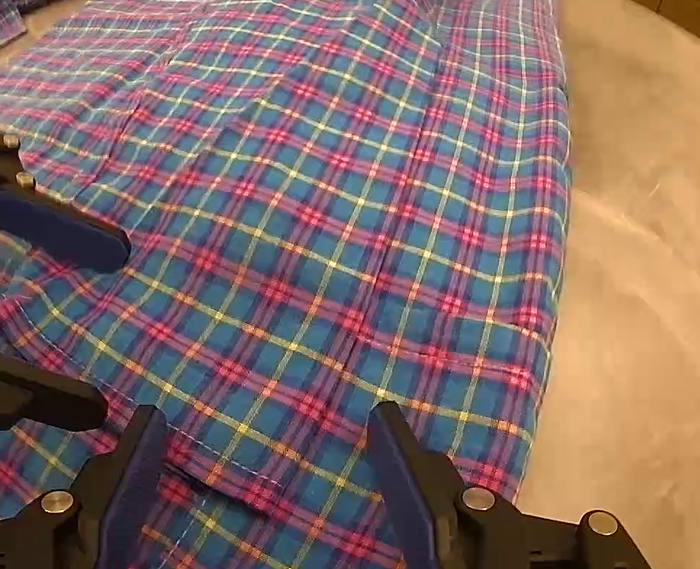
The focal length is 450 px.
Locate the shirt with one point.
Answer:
(303, 211)

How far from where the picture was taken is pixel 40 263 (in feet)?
0.463

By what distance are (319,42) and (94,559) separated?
23.5 cm

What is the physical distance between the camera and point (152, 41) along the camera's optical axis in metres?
0.237

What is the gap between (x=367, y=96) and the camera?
19.1 centimetres

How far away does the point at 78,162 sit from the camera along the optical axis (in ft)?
0.584

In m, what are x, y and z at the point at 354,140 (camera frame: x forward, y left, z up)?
(0.176, -0.003, 0.058)

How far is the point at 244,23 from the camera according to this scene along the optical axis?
0.759 ft

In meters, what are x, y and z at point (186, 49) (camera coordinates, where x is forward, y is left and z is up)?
(0.222, 0.088, 0.137)

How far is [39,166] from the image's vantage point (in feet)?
0.584

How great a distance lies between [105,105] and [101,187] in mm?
75

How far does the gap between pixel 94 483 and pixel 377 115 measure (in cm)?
17.2

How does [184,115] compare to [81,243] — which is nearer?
[81,243]

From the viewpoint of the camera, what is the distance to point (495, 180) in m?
0.168

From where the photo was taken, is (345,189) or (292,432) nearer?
(292,432)

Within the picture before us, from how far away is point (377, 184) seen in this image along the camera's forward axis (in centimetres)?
16.3

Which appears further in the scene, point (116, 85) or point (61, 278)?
point (116, 85)

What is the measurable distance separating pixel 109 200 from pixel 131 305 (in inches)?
2.18
